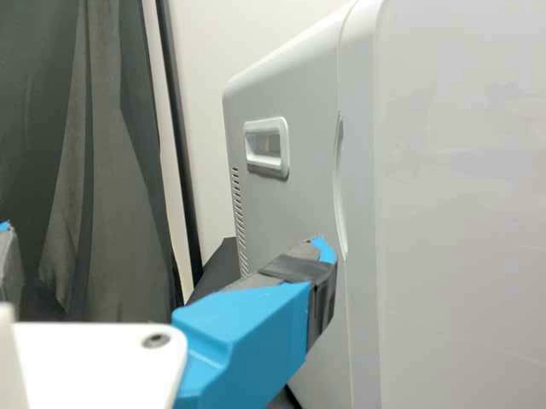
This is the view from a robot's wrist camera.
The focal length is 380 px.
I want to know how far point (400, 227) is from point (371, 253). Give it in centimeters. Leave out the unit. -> 2.2
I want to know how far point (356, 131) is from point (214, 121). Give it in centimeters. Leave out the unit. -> 94.2
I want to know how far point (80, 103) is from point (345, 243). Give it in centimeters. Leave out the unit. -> 76.7
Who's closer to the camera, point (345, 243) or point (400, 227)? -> point (400, 227)
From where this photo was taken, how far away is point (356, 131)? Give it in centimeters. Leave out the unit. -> 21.7
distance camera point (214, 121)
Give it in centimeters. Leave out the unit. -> 111.1
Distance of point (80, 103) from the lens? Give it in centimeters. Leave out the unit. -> 81.8
